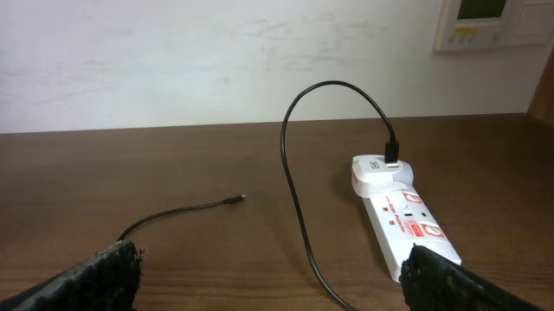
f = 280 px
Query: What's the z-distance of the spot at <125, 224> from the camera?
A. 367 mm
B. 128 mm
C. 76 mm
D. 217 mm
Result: A
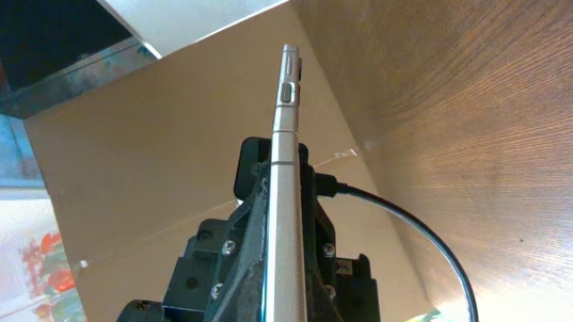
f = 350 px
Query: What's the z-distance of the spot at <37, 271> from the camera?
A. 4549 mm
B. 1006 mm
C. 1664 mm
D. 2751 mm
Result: C
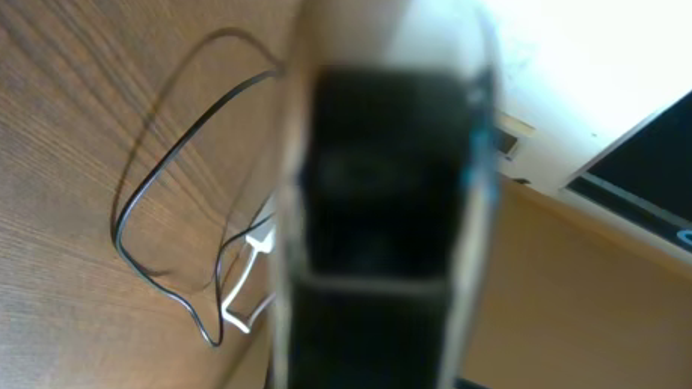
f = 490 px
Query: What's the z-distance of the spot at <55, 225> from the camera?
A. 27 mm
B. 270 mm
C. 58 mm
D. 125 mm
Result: B
